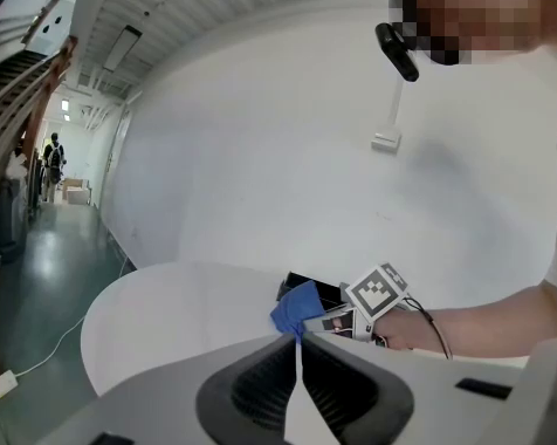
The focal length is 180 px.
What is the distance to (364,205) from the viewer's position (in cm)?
56.1

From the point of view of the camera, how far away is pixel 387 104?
0.538 m

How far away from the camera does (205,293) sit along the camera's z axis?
38.2cm

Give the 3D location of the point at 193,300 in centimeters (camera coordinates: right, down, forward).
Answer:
(-18.7, 16.3, 34.3)

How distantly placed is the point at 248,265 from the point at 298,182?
0.420 meters

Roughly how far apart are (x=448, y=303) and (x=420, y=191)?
1.274 ft

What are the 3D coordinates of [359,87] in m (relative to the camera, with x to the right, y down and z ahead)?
(0.310, -0.558, 0.593)

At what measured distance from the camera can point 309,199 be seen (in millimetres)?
660

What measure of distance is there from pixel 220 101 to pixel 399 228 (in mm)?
1174

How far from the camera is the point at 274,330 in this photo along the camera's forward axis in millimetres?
316

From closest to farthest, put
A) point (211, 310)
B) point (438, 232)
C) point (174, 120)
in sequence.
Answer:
point (211, 310)
point (438, 232)
point (174, 120)

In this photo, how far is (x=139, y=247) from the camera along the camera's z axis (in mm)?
1414

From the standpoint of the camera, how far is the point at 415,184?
19.01 inches

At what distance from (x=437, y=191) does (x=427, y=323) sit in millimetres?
471

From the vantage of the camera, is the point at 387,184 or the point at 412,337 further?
the point at 387,184

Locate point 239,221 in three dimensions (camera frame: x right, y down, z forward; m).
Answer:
(-0.182, -0.004, 0.820)

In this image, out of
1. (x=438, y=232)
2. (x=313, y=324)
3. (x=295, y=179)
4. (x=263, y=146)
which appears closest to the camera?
(x=313, y=324)

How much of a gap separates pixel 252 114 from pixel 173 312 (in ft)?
2.978

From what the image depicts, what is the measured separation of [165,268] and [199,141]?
2.922ft

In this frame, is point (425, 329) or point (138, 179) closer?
point (425, 329)

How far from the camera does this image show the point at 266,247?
2.417 ft

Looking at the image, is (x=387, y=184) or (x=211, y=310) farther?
(x=387, y=184)

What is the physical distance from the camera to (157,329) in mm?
232
